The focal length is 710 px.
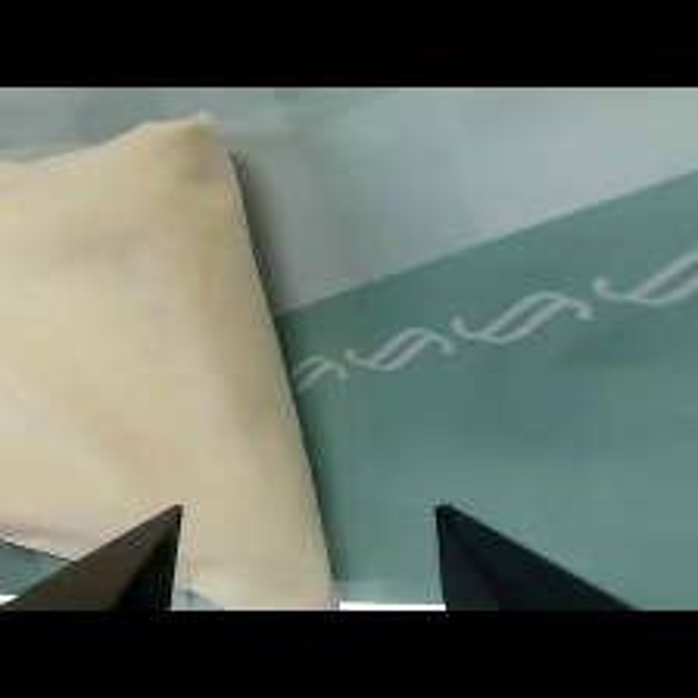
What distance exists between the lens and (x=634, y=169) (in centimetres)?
14.7

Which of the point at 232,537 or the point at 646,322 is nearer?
the point at 646,322

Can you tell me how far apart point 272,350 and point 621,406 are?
0.099 metres

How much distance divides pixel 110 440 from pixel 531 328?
152mm

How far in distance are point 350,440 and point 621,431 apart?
7.8cm

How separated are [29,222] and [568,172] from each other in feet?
0.545

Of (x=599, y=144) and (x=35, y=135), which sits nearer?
(x=599, y=144)

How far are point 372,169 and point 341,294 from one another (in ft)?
0.116

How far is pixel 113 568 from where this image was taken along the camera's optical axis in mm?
150

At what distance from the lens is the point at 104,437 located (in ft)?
0.837

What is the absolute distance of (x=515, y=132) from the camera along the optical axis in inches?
6.22

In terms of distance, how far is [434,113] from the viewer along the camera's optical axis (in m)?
0.167

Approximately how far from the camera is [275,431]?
0.220 metres

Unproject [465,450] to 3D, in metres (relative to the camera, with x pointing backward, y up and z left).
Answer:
(-0.194, -0.017, -0.044)

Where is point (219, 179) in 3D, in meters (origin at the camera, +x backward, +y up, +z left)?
(-0.201, 0.059, 0.023)

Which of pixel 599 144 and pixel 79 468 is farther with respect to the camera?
pixel 79 468

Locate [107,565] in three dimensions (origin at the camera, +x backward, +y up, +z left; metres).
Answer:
(-0.151, -0.038, 0.041)

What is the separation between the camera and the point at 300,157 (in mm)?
192

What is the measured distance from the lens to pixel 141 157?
0.199 meters

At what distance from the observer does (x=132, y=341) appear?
0.227 meters

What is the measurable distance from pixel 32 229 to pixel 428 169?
13.2 cm
